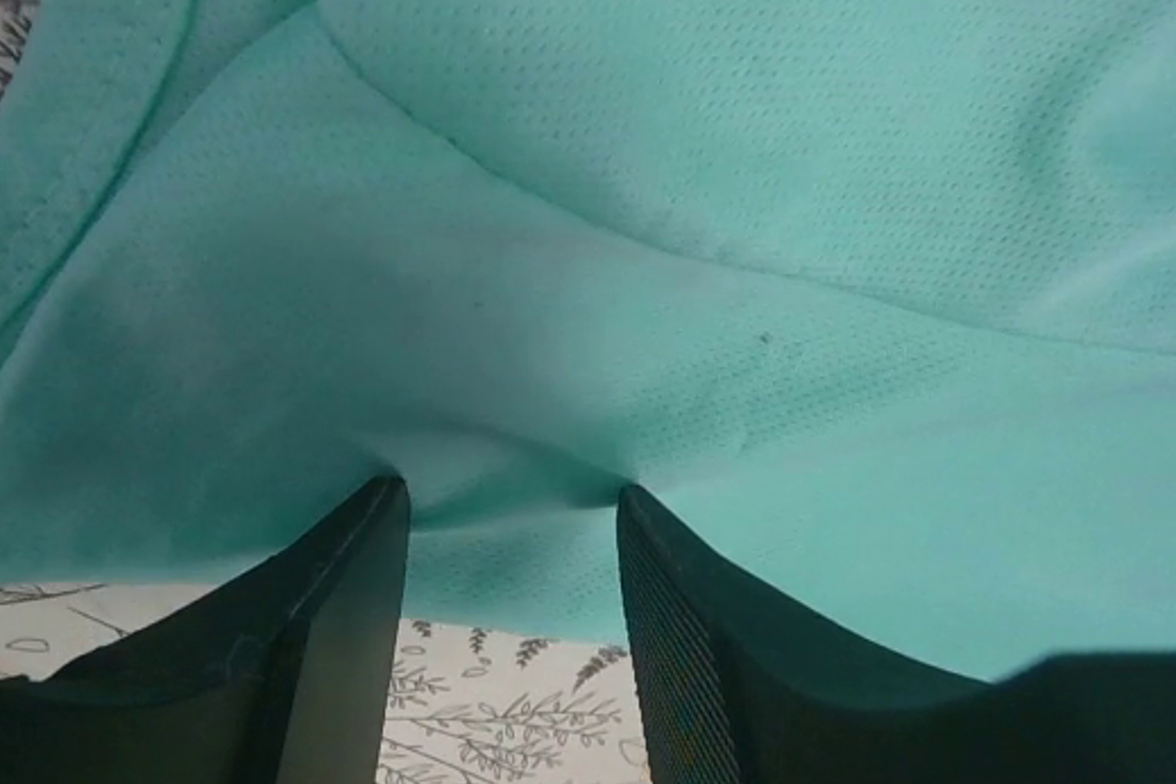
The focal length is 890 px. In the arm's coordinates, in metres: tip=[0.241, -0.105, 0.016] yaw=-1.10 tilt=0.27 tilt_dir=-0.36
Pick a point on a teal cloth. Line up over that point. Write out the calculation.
Teal cloth: at (794, 184)
Going straight down, the gripper lands at: (504, 498)
Gap right in the image ≈ 0.040 m
Gap up in the image ≈ 0.054 m
Image right, in the arm's axes = (cos(yaw), sin(yaw)) = (cos(-1.10), sin(-1.10)) = (0.454, -0.891)
Image up, in the arm's axes = (-sin(yaw), cos(yaw)) = (0.891, 0.454)
Move = gap right * image right + gap up * image up = 0.040 * (0.454, -0.891) + 0.054 * (0.891, 0.454) = (0.066, -0.011) m
New position = tip + move = (0.241, -0.105) + (0.066, -0.011) = (0.307, -0.116) m
Distance to move = sqrt(0.066^2 + (-0.011)^2) = 0.067 m
Already lined up (within 0.02 m)? 0.067 >= 0.02, so no
